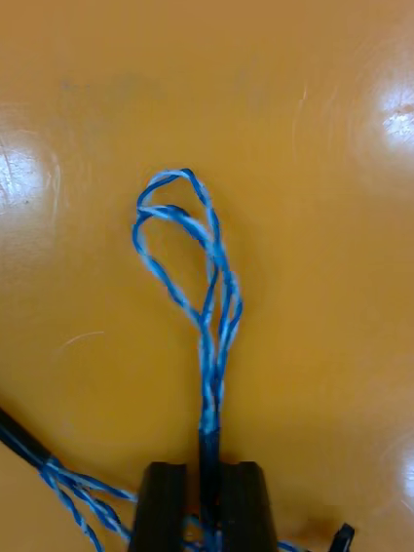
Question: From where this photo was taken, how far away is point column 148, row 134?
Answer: 89 mm

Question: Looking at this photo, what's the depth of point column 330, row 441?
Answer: 102 mm

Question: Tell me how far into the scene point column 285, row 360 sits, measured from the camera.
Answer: 98 mm

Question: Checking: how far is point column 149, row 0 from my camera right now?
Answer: 85 mm

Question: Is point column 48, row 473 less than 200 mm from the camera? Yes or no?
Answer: yes

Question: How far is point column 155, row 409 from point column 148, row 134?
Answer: 69 mm

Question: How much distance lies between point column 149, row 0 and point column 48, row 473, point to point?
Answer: 119 mm

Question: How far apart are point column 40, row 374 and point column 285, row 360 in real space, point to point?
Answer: 64 mm

